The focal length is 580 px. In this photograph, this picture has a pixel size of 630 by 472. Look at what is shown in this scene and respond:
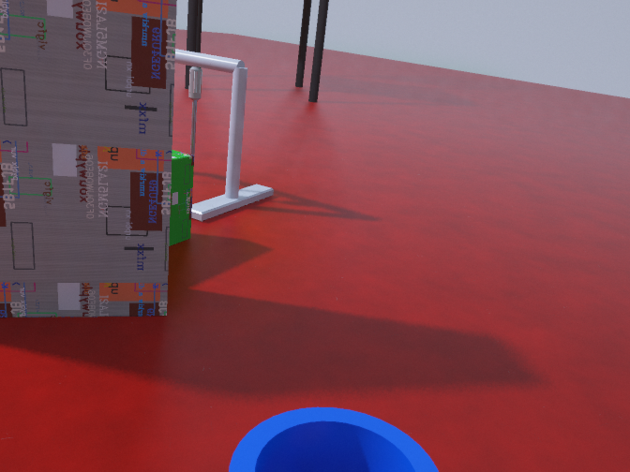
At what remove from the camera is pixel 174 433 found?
1.159 feet

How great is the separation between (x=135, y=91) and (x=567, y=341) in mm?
418

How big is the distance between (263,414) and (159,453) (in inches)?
2.78

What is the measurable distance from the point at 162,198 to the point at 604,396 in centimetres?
37.0

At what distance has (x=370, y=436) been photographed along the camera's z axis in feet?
0.989

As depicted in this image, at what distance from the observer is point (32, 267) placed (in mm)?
443

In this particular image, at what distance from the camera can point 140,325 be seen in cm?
46.5

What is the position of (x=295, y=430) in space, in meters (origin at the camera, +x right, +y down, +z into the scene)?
(-0.010, 0.099, 0.299)

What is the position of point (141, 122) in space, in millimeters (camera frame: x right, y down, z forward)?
(-125, -82, 423)

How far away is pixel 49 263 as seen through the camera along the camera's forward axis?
0.445 metres

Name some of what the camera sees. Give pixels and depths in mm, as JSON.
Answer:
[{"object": "screwdriver", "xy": [194, 96], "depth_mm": 748}]

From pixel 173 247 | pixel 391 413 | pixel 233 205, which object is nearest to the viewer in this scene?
pixel 391 413

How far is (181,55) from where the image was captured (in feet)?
2.429

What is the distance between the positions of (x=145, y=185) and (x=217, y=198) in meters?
0.318

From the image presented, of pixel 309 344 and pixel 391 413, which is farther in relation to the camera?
pixel 309 344

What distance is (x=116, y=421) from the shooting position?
357 mm

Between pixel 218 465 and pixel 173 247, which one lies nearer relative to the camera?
pixel 218 465

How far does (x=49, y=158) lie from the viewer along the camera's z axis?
16.45 inches
